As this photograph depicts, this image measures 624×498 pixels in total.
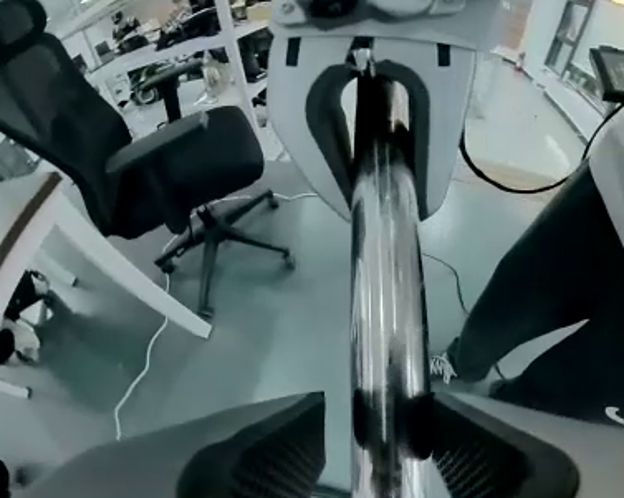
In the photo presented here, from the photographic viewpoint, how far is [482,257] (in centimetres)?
93.0

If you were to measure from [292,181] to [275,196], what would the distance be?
138 millimetres

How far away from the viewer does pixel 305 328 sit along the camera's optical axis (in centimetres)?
91.6

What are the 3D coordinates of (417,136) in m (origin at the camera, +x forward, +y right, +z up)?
(0.115, 0.051, 0.059)

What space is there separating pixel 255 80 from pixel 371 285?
6.146 feet

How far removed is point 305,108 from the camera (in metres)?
0.116

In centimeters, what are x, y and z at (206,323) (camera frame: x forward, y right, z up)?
(96.6, -42.4, -28.2)

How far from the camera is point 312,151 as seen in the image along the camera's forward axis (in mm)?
129

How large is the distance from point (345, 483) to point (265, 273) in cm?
83.7

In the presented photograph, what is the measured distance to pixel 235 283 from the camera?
108.1 centimetres

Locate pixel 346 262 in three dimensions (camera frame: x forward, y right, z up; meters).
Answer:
(1.053, 0.144, -0.055)

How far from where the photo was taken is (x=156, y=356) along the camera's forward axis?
3.110ft

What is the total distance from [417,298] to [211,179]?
2.446ft

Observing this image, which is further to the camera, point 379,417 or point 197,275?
point 197,275

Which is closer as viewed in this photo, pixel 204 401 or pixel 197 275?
pixel 204 401

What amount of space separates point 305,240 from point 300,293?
0.262 metres

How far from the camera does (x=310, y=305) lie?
0.968 m

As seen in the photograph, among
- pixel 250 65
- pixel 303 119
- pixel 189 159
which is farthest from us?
pixel 250 65

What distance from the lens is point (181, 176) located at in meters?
0.693

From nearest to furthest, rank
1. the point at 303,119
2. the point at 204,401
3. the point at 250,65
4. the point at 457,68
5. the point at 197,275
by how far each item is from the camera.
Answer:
the point at 457,68 < the point at 303,119 < the point at 204,401 < the point at 197,275 < the point at 250,65

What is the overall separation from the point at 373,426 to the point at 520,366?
100.2cm

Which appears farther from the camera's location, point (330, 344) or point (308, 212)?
point (308, 212)

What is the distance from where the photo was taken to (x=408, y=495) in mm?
72
